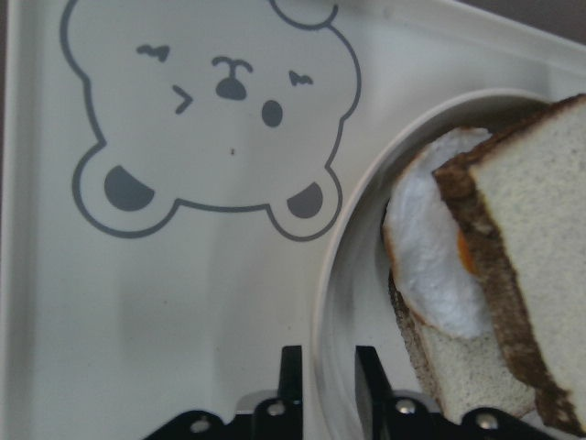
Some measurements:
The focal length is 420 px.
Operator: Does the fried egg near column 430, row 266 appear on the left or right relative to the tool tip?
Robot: For the fried egg near column 430, row 266, it's right.
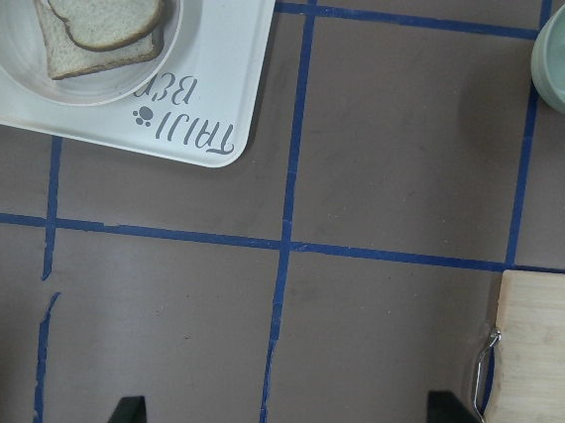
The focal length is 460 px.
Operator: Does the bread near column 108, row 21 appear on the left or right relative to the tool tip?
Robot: For the bread near column 108, row 21, it's left.
